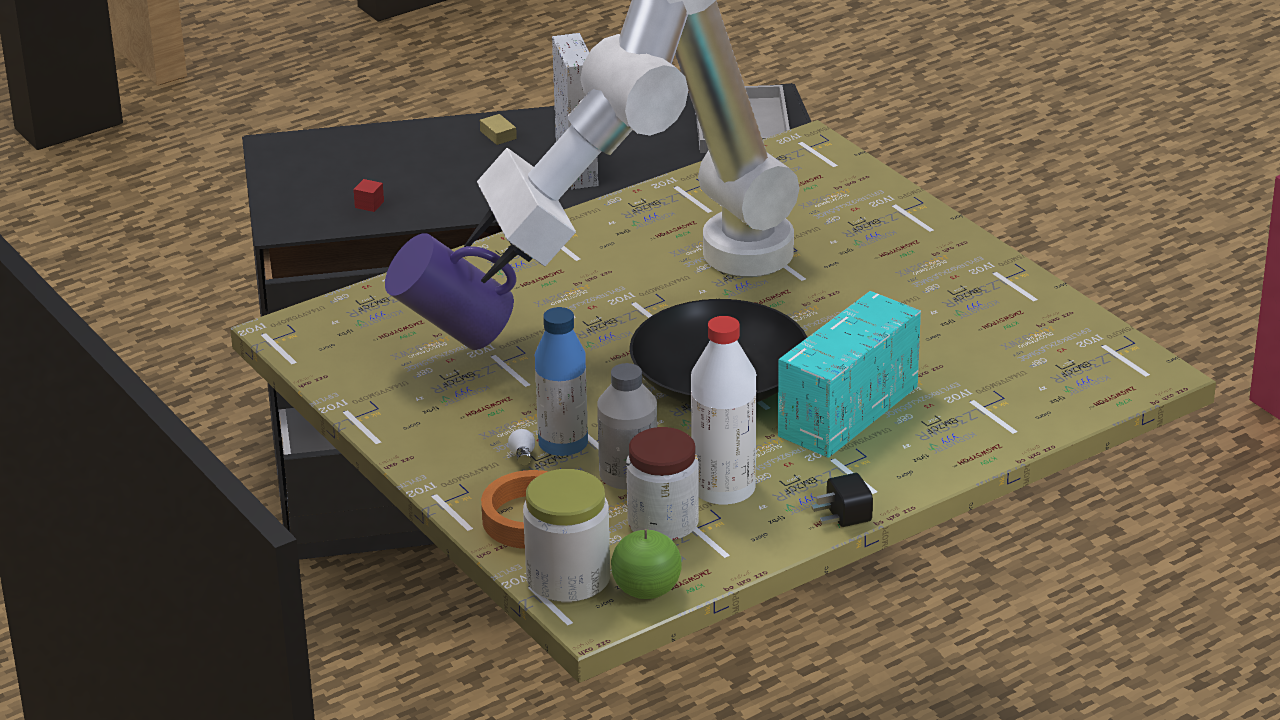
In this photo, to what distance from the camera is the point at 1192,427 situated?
14.316 feet

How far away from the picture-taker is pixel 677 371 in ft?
10.181

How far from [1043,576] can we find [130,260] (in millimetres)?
1623

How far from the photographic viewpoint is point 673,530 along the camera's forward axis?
2.852m

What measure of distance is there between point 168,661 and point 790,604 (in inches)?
55.48

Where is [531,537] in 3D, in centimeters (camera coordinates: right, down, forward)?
(-10.1, 16.5, 276.0)

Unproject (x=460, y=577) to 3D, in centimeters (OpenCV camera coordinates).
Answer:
(-24.7, 29.9, 409.2)

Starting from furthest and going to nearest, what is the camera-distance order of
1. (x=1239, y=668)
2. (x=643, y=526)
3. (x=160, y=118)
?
1. (x=160, y=118)
2. (x=1239, y=668)
3. (x=643, y=526)

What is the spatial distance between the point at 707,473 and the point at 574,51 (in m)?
1.127

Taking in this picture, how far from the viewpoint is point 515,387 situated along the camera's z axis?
309.1cm

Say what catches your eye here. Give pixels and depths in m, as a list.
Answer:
- bottle (724,416): 2.856 m
- charger (846,501): 2.859 m

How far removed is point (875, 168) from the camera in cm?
345.8

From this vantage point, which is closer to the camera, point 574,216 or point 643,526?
point 643,526

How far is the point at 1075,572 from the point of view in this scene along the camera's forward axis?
13.385ft

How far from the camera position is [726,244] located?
3.255 meters

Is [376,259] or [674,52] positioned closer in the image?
[674,52]

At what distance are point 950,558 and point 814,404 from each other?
3.959ft

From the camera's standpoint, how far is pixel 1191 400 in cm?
307.3
